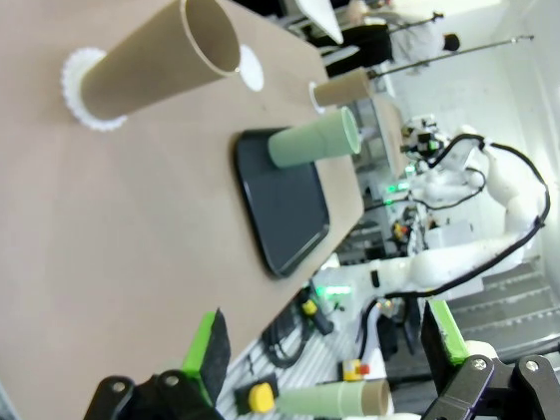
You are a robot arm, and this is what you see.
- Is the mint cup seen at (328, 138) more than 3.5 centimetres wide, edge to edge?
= Yes.
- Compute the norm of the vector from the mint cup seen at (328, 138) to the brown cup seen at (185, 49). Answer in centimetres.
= 40.1
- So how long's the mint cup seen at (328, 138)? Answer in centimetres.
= 17.4
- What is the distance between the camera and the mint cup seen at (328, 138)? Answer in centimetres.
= 63.6
